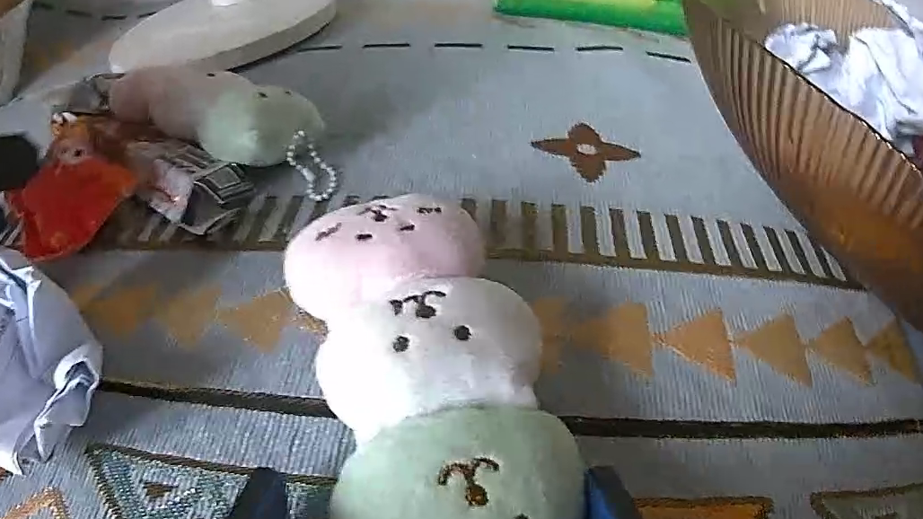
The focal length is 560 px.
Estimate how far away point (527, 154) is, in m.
0.209
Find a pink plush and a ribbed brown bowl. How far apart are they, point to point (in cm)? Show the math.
Pink plush: at (359, 251), depth ≈ 13.8 cm
Ribbed brown bowl: at (769, 97), depth ≈ 12.0 cm
Offset in the image plane ≈ 11.7 cm
Depth offset = 13.8 - 12.0 = 1.8 cm
Straight-line distance = √(offset in the image plane² + depth offset²) = √(11.7² + 1.8²) = 11.8 cm
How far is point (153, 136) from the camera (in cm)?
20.5
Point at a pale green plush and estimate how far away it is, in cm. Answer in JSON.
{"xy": [459, 506], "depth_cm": 9.6}
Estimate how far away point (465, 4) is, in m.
0.318
